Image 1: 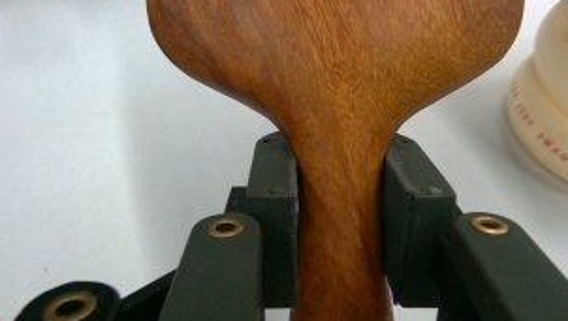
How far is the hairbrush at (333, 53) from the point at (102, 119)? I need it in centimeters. Going straight from the hairbrush at (333, 53) to the point at (102, 119) covers 17.6 cm.
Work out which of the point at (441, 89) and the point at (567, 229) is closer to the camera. For the point at (441, 89) versus the point at (567, 229), closer to the camera is the point at (441, 89).
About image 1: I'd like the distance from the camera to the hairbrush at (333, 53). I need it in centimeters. The hairbrush at (333, 53) has a depth from the camera of 9.2 cm.
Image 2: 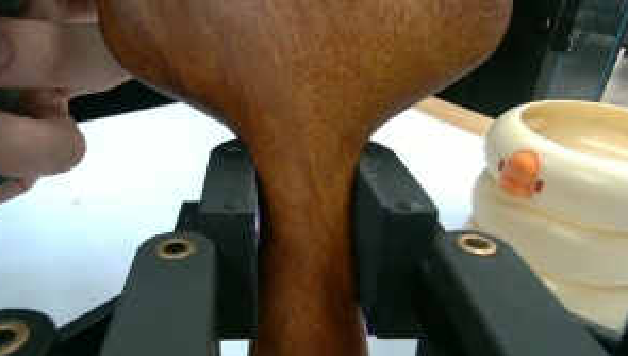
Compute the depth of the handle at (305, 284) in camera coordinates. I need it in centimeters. From the lens, the handle at (305, 284) is about 8.9 cm away.
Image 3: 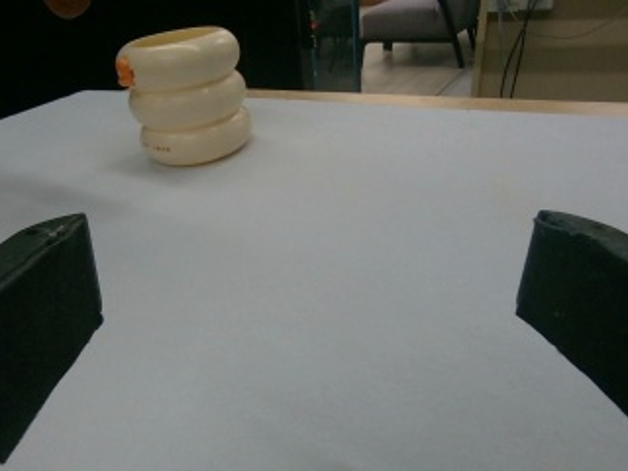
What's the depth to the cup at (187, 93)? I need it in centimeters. The photo places the cup at (187, 93) at a depth of 33.2 cm.
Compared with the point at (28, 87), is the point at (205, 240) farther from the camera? No
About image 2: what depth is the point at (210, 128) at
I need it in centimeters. From the lens, the point at (210, 128) is about 46.0 cm away.
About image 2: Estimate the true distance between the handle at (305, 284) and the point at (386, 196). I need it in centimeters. The segment joining the handle at (305, 284) and the point at (386, 196) has a length of 2.3 cm.
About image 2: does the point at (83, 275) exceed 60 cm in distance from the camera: No
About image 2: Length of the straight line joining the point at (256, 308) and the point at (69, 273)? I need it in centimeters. Going straight from the point at (256, 308) to the point at (69, 273) covers 23.6 cm.
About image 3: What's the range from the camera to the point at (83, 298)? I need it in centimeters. The depth of the point at (83, 298) is 8.0 cm.
